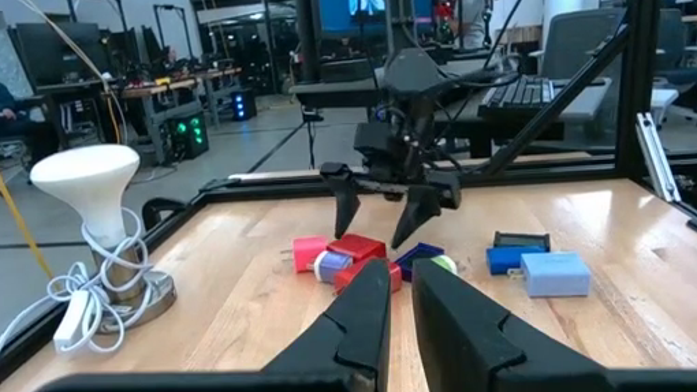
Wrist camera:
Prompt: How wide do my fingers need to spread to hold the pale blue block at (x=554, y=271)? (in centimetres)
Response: 5.8

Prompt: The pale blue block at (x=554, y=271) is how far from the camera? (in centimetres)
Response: 42.0

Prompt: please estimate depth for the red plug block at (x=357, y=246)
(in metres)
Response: 0.481

